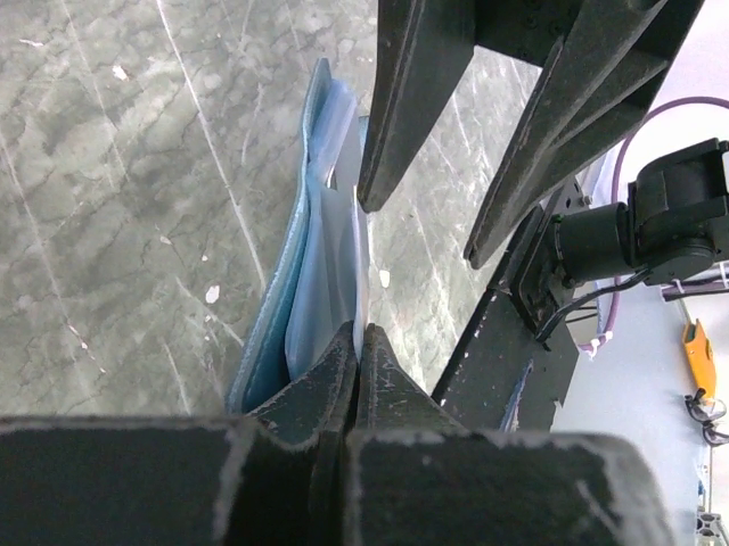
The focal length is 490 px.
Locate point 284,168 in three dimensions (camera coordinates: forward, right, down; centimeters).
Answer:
(24.7, -4.0, -5.2)

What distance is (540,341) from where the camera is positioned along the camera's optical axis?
1.270ft

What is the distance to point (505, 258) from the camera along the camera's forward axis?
15.20 inches

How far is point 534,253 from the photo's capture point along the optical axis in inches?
15.72

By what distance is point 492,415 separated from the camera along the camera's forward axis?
331 mm

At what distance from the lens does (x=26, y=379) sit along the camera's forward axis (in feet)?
0.521

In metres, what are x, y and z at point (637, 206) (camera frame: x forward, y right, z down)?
(0.372, 0.212, -0.052)

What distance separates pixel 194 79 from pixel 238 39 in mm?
38

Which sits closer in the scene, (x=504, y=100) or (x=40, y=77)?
(x=40, y=77)

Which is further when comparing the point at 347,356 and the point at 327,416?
the point at 347,356

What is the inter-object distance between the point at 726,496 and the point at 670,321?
316mm

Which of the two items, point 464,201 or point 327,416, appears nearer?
point 327,416

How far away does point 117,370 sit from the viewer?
17.7 cm

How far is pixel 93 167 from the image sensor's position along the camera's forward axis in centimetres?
18.5

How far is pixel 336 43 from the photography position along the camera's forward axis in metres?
0.292

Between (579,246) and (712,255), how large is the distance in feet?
0.317

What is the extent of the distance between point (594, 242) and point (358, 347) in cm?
33.7
